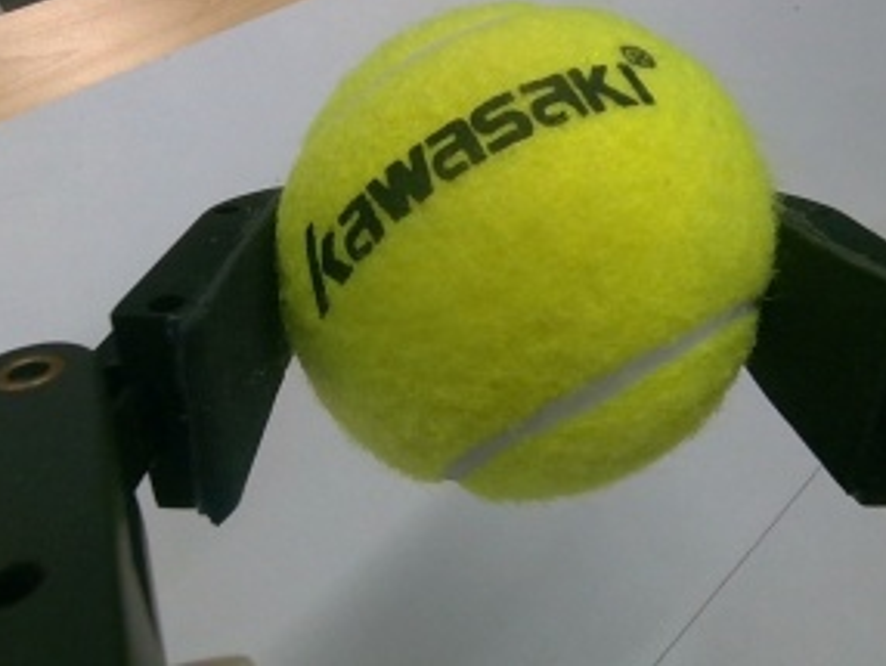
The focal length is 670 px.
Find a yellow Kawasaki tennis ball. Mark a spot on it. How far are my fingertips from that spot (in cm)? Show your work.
Where the fingertips would meet: pixel (500, 265), depth ≈ 10.8 cm
Yellow Kawasaki tennis ball: pixel (528, 215), depth ≈ 6.0 cm
Ahead = object depth - fingertip depth = 6.0 - 10.8 = -4.8 cm
Right of the fingertips ≈ 0.0 cm
Down from the fingertips ≈ -0.2 cm
Straight-line distance = sqrt(ahead^2 + right^2 + down^2) = sqrt((-4.8)^2 + 0.0^2 + (-0.2)^2) = 4.8 cm
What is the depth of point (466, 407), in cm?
6.5
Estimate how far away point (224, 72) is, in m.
0.290
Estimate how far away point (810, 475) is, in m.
0.216
